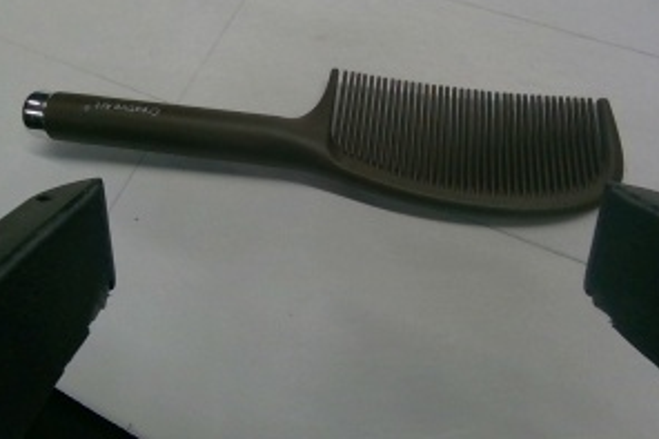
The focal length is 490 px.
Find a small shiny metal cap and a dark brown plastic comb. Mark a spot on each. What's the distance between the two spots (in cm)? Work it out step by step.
Small shiny metal cap: pixel (36, 103), depth ≈ 18.2 cm
Dark brown plastic comb: pixel (482, 150), depth ≈ 17.6 cm
Offset across the image ≈ 16.7 cm
Depth offset = 18.2 - 17.6 = 0.6 cm
Total distance = sqrt(offset across the image^2 + depth offset^2) = sqrt(16.7^2 + 0.6^2) = 16.7 cm
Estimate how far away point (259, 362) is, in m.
0.159
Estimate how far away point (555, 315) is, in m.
0.157
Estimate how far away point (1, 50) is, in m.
0.221
